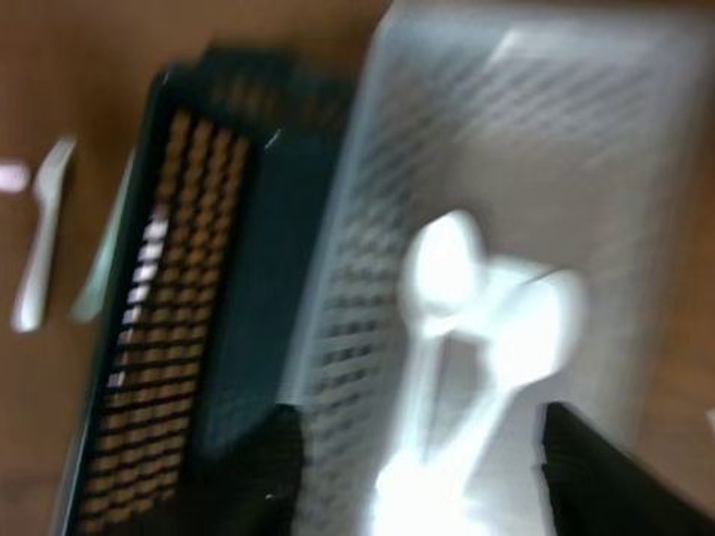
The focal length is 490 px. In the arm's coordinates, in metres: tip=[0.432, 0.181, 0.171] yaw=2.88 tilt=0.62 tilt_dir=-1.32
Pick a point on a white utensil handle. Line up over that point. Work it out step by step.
White utensil handle: pixel (29, 302)
Spot straight below the gripper: (523, 362)
Gap right in the picture ≈ -0.395 m
Gap up in the picture ≈ 0.033 m
Picture right, in the arm's axes = (cos(yaw), sin(yaw)) = (cos(2.88), sin(2.88)) = (-0.966, 0.259)
Picture up, in the arm's axes = (-sin(yaw), cos(yaw)) = (-0.259, -0.966)
Move = gap right × picture right + gap up × picture up = -0.395 × (-0.966, 0.259) + 0.033 × (-0.259, -0.966) = (0.373, -0.134) m
New position = tip + move = (0.432, 0.181) + (0.373, -0.134) = (0.805, 0.047) m
Length of the move = √(0.373² + (-0.134)²) = 0.396 m
Lined up already (within 0.02 m)? 0.396 ≥ 0.02, so no
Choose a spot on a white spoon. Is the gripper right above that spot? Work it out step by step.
White spoon: pixel (539, 325)
Spot straight below the gripper: (523, 362)
Gap right in the picture ≈ 0.009 m
Gap up in the picture ≈ 0.020 m
Picture right, in the arm's axes = (cos(yaw), sin(yaw)) = (cos(2.88), sin(2.88)) = (-0.966, 0.259)
Picture up, in the arm's axes = (-sin(yaw), cos(yaw)) = (-0.259, -0.966)
Move = gap right × picture right + gap up × picture up = 0.009 × (-0.966, 0.259) + 0.020 × (-0.259, -0.966) = (-0.014, -0.017) m
New position = tip + move = (0.432, 0.181) + (-0.014, -0.017) = (0.418, 0.164) m
Length of the move = √((-0.014)² + (-0.017)²) = 0.022 m
Lined up (within 0.02 m)? 0.022 ≥ 0.02, so no
